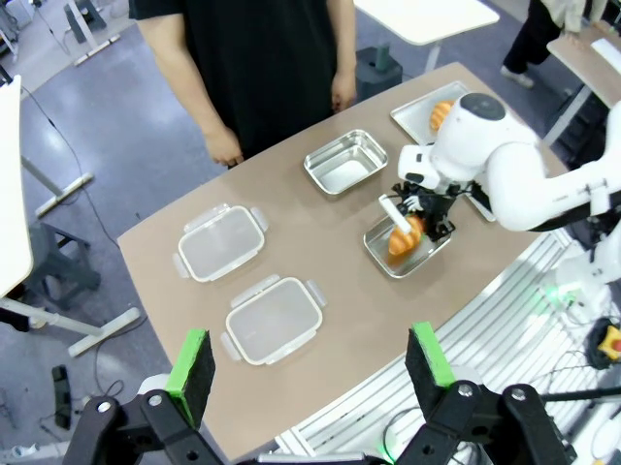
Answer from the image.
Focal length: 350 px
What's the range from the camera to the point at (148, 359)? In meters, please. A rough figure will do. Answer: 1.50 m, roughly.
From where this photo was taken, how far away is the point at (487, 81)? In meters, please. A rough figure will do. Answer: Depth: 2.21 m.
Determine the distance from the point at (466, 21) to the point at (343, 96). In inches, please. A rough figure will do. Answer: Roughly 29 in in a straight line.
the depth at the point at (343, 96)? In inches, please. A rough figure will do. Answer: Somewhere near 38 in.
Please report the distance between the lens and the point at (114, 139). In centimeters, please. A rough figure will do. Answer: Depth: 203 cm.
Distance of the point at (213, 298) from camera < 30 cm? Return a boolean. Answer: False
